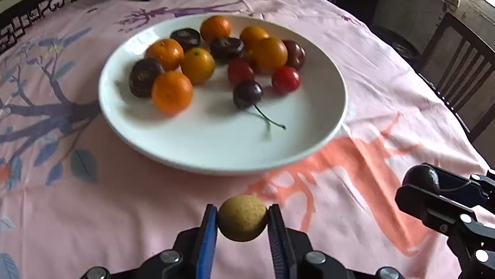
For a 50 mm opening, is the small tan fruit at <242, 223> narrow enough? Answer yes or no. yes
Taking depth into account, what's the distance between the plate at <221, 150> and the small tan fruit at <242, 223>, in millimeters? about 103 mm
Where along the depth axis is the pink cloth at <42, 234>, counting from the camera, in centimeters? about 14 cm
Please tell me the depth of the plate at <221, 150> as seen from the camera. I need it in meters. about 0.21 m
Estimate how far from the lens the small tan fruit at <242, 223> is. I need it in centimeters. about 11 cm
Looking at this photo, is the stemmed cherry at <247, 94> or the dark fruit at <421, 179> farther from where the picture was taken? the stemmed cherry
